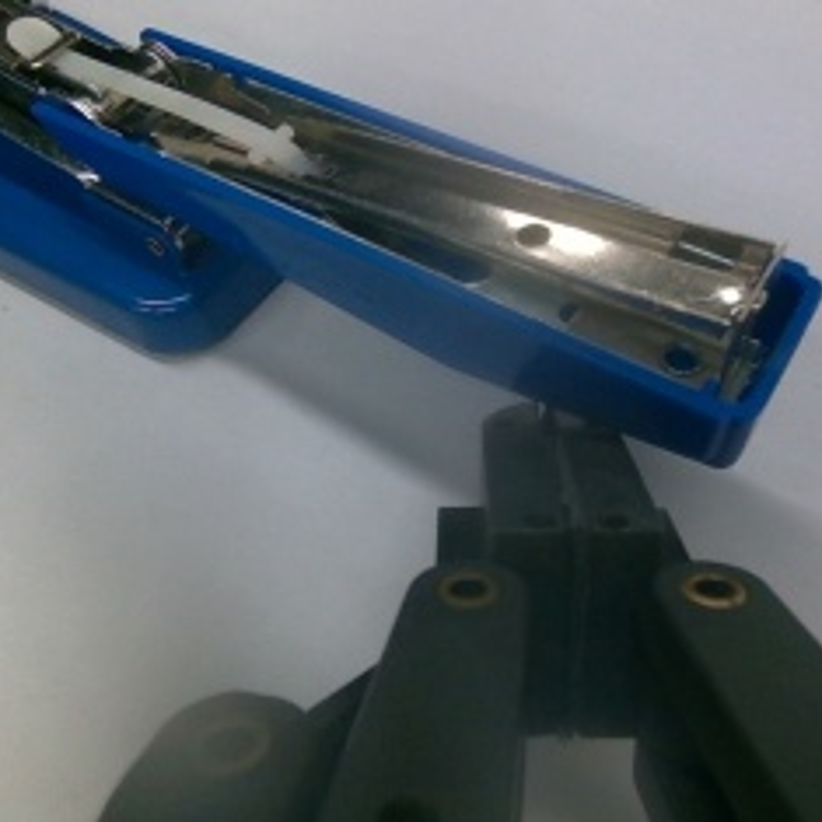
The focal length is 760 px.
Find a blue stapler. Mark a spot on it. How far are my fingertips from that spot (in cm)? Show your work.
Where the fingertips would meet: pixel (534, 463), depth ≈ 11.2 cm
Blue stapler: pixel (194, 183), depth ≈ 10.7 cm
Ahead = object depth - fingertip depth = 10.7 - 11.2 = -0.5 cm
Right of the fingertips ≈ -4.8 cm
Down from the fingertips ≈ -4.0 cm
Total distance = √(ahead² + right² + down²) = √((-0.5)² + (-4.8)² + (-4.0)²) = 6.3 cm
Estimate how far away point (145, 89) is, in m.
0.116
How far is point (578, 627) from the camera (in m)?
0.075
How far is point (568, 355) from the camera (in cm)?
8.7
